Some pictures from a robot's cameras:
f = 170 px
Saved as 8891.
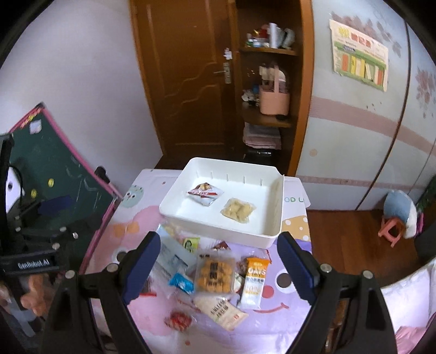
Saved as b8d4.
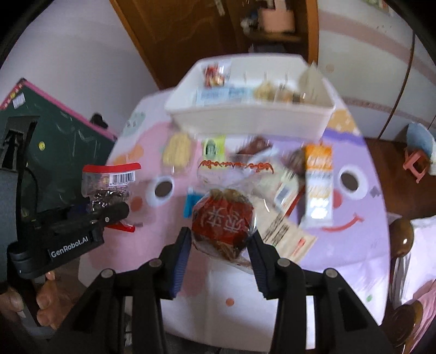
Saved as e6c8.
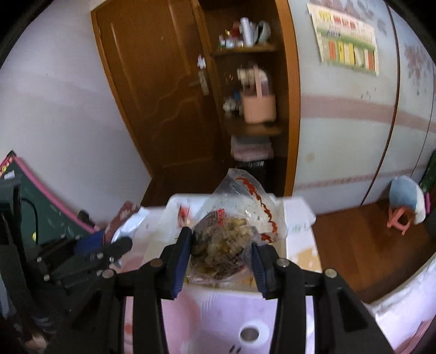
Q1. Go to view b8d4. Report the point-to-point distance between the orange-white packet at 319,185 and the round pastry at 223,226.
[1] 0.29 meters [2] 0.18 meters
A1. 2

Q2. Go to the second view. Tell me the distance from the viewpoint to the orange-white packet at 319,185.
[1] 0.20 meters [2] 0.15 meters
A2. 1

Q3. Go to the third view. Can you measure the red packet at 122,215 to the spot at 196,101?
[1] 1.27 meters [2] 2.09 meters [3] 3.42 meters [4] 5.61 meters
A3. 1

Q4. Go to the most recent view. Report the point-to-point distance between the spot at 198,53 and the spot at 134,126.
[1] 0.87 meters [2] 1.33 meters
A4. 1

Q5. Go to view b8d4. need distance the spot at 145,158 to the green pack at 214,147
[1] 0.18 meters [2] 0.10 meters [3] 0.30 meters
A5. 1

